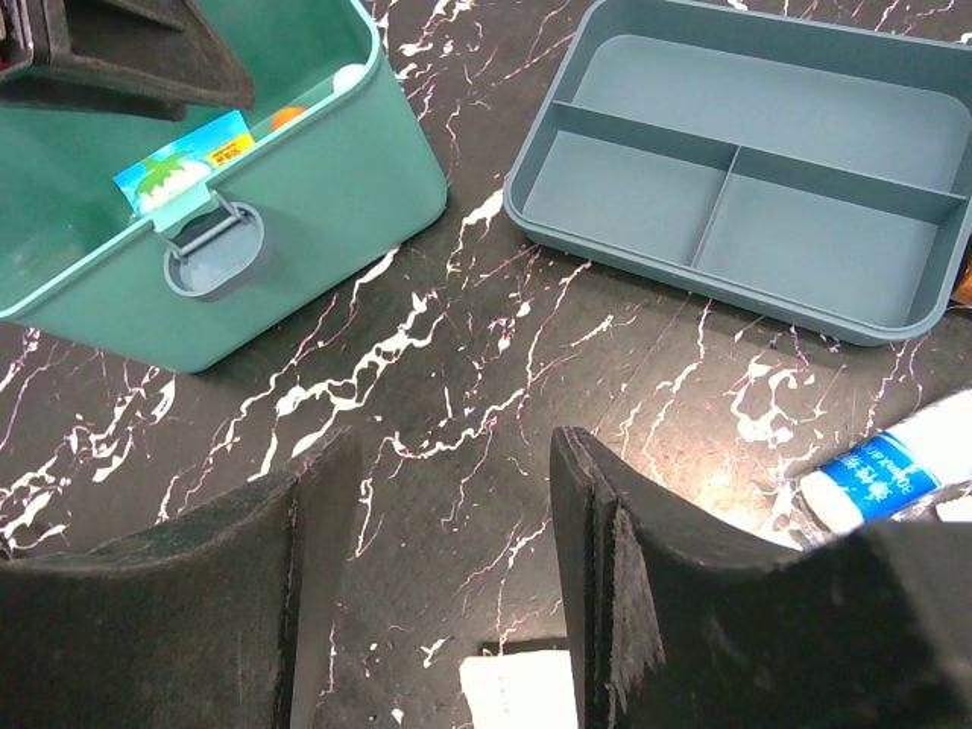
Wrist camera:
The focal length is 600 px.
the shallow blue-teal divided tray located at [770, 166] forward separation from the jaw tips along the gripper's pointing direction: 19 cm
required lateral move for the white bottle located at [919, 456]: right
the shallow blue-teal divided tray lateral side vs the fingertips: right
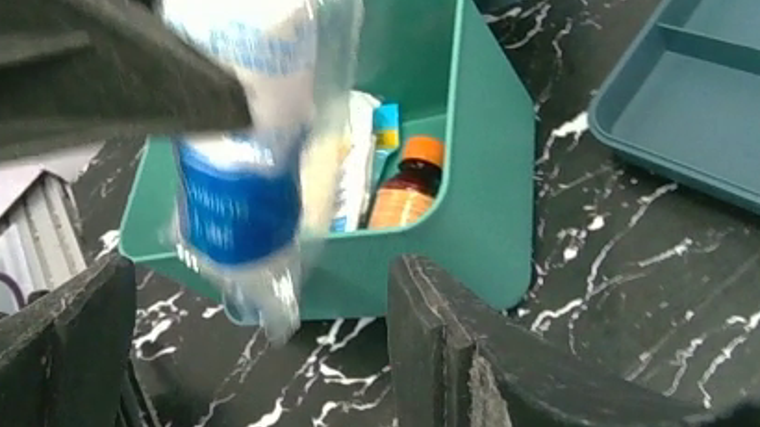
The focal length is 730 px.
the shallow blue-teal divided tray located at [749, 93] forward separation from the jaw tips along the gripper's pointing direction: 20 cm
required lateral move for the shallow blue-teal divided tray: right
